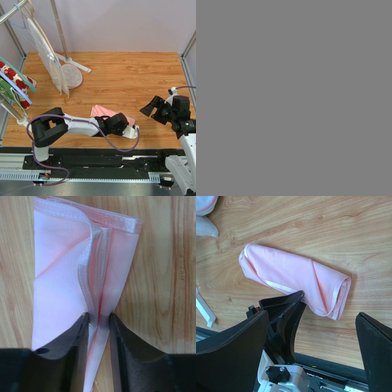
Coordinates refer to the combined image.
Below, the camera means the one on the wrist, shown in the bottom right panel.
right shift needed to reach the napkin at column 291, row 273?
no
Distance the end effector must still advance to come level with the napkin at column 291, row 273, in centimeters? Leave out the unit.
16.4
